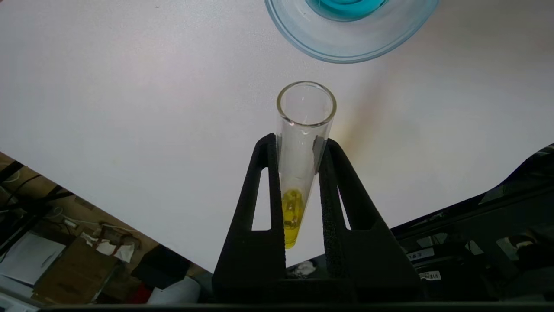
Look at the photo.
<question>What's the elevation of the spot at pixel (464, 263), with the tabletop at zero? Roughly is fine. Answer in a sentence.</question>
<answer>It's 17 mm up.</answer>
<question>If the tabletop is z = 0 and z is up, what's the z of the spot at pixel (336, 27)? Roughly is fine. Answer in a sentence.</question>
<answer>Its height is 0 mm.</answer>
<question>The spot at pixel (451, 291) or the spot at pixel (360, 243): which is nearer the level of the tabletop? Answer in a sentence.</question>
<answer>It's the spot at pixel (451, 291).</answer>
